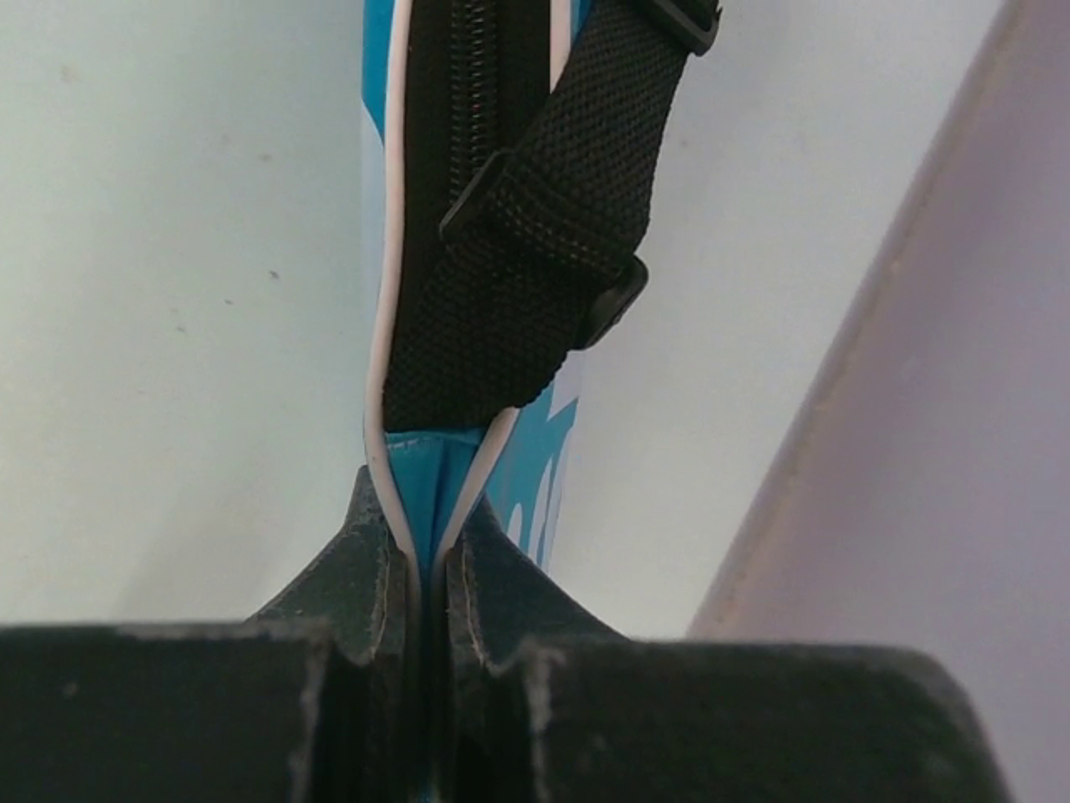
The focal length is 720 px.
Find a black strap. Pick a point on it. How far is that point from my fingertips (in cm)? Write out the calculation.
Where the fingertips would meet: pixel (428, 483), depth ≈ 14.9 cm
Black strap: pixel (535, 283), depth ≈ 10.1 cm
Ahead = object depth - fingertip depth = 10.1 - 14.9 = -4.8 cm
Right of the fingertips ≈ 1.6 cm
Down from the fingertips ≈ -3.3 cm
Straight-line distance = sqrt(ahead^2 + right^2 + down^2) = sqrt((-4.8)^2 + 1.6^2 + (-3.3)^2) = 6.0 cm
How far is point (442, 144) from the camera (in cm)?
10.5
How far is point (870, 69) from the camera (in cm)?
38.6
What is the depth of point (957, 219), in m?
0.428
